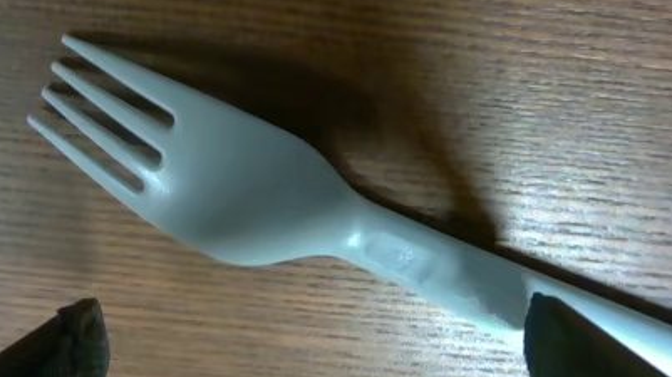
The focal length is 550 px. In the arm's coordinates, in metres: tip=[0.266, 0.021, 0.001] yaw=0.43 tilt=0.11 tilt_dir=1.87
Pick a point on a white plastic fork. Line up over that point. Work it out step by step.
White plastic fork: pixel (245, 193)
Spot straight below the gripper: (300, 285)
Gap right in the image ≈ -0.008 m
Gap up in the image ≈ 0.025 m
Image right, in the arm's axes = (cos(yaw), sin(yaw)) = (cos(0.43), sin(0.43)) = (0.909, 0.417)
Image up, in the arm's axes = (-sin(yaw), cos(yaw)) = (-0.417, 0.909)
Move = gap right · image right + gap up · image up = -0.008 · (0.909, 0.417) + 0.025 · (-0.417, 0.909) = (-0.018, 0.019) m
Goal = tip + move = (0.266, 0.021) + (-0.018, 0.019) = (0.248, 0.040) m
Distance to move = √((-0.018)² + 0.019²) = 0.026 m
Lined up to begin with (within 0.02 m)? 0.026 ≥ 0.02, so no
